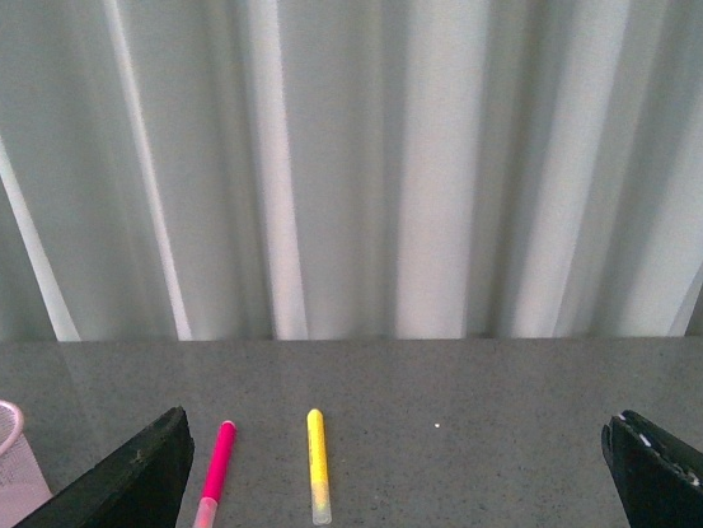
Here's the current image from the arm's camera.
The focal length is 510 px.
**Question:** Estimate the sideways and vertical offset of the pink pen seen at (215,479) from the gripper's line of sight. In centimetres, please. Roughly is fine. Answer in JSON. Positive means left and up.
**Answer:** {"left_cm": 13, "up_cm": -28}

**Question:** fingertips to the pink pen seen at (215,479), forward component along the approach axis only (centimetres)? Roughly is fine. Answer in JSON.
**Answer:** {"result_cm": 24}

